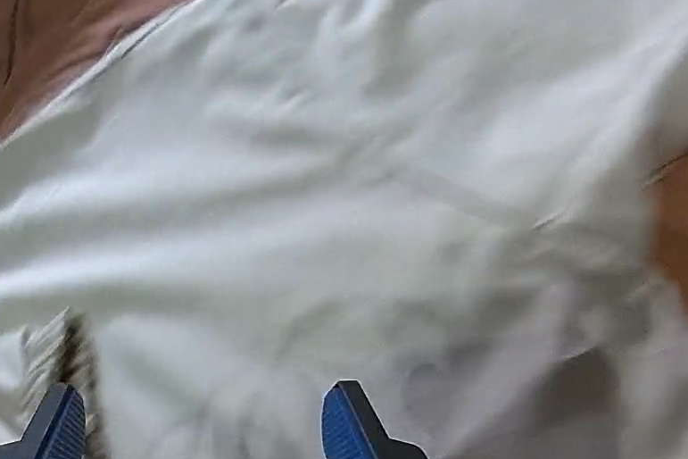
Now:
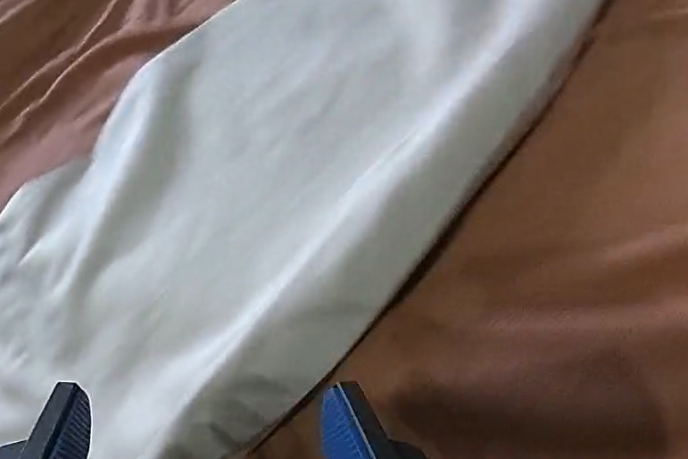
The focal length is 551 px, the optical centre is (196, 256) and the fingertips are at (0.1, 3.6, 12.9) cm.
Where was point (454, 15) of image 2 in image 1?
out of view
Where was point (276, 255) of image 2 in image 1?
[647, 7]
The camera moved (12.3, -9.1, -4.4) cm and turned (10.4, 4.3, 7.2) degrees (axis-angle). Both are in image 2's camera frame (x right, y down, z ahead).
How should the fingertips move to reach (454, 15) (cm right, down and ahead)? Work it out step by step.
Same point in image 1: out of view, so can't triangulate
Depth ≈ 21.6 cm
Right of the camera ≈ 11.9 cm
Down from the camera ≈ -11.1 cm
From the fingertips = (right, down, depth) − fingertips = (11.9, -11.1, 21.6) − (0.1, 3.6, 12.9) = (11.8, -14.7, 8.7) cm
Is that point where the fingertips would close? no
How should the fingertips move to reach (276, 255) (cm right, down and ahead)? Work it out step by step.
Same point in image 1: (647, 7)
Lens distortion: too large to triangulate
Depth ≈ 21.7 cm
Right of the camera = (x − centre x) × depth / focal length = (276 − 196) × 21.7 / 551 = 3.2 cm
Down from the camera = (y − centre y) × depth / focal length = (255 − 256) × 21.7 / 551 = 0.0 cm
From the fingertips = (right, down, depth) − fingertips = (3.2, 0.0, 21.7) − (0.1, 3.6, 12.9) = (3.1, -3.6, 8.8) cm
Is that point where the fingertips would close? no
